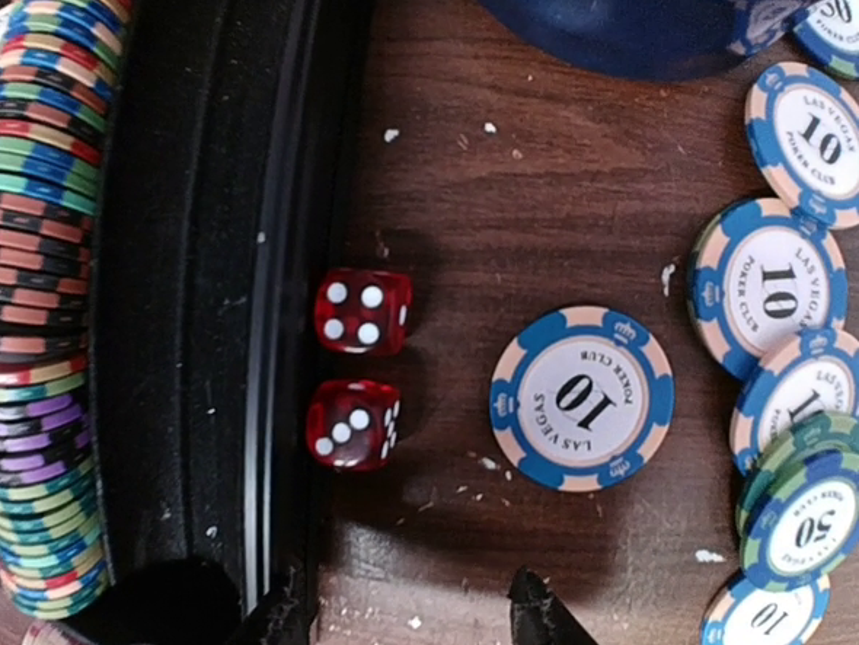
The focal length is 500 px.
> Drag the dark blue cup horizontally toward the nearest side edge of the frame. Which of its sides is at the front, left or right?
right
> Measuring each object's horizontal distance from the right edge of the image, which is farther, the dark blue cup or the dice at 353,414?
the dice
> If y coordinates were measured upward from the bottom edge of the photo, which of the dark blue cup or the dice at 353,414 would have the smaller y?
the dice
